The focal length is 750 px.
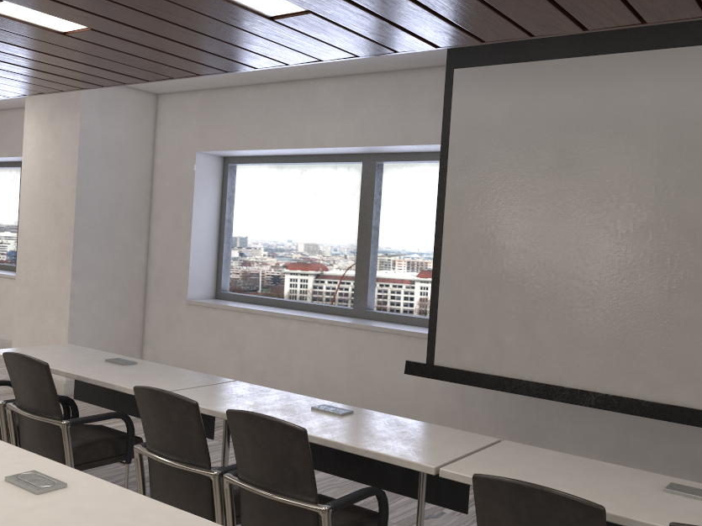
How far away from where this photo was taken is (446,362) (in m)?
4.82

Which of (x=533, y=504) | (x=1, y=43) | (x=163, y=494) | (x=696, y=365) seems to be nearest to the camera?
(x=533, y=504)

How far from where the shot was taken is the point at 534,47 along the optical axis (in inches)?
178

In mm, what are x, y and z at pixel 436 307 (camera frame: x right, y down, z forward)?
(557, 288, 4874)

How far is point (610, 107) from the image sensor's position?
426 cm

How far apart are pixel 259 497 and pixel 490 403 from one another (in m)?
2.91

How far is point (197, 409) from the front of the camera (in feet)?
9.30

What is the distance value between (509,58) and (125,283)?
439 centimetres

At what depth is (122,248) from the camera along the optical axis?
7186 mm

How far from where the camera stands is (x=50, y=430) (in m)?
3.52

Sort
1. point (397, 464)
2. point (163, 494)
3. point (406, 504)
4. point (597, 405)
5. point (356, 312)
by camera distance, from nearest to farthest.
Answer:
point (397, 464) < point (163, 494) < point (597, 405) < point (406, 504) < point (356, 312)

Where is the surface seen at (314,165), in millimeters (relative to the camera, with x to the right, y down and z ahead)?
(-331, -895, 6800)

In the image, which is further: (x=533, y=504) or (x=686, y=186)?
(x=686, y=186)

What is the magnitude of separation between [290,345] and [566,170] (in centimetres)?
294

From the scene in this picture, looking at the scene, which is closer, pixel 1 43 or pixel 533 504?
pixel 533 504

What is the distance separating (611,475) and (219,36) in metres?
2.46

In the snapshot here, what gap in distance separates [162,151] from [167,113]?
1.26ft

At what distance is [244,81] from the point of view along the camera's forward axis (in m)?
6.54

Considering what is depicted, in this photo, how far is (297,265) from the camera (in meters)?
6.90

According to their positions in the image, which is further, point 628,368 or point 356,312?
point 356,312

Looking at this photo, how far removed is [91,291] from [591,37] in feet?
16.0

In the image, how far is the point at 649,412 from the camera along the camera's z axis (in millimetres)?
4108

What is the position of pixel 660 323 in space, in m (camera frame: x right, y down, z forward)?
(1.68, 0.33, 4.10)
